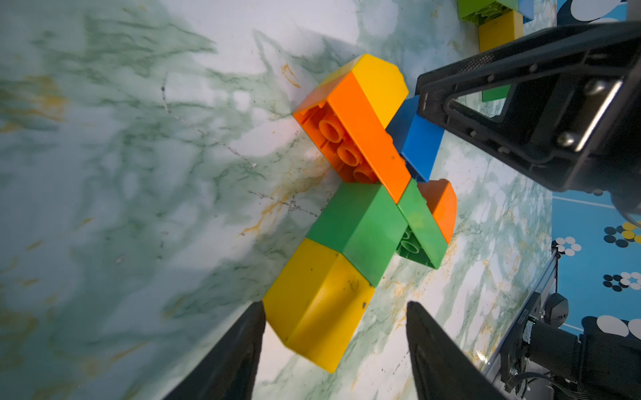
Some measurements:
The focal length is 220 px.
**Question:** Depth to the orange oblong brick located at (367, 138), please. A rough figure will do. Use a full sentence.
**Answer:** From the lens, the orange oblong brick located at (367, 138) is about 11 cm away.

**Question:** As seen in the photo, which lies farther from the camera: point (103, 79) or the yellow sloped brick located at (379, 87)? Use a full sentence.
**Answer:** Between the yellow sloped brick located at (379, 87) and point (103, 79), the one that lies farther from the camera is the yellow sloped brick located at (379, 87).

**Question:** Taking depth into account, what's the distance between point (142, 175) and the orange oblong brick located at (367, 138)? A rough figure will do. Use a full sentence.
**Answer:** Going straight from point (142, 175) to the orange oblong brick located at (367, 138) covers 9 cm.

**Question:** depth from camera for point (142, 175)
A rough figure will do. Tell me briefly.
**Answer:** The range from the camera to point (142, 175) is 8 cm.

